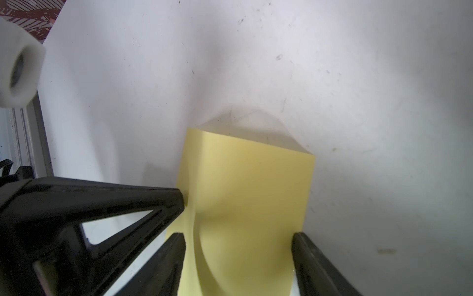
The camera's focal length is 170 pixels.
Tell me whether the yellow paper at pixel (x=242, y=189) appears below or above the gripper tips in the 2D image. above
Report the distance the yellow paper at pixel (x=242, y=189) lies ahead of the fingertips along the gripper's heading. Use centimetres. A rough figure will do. 2cm
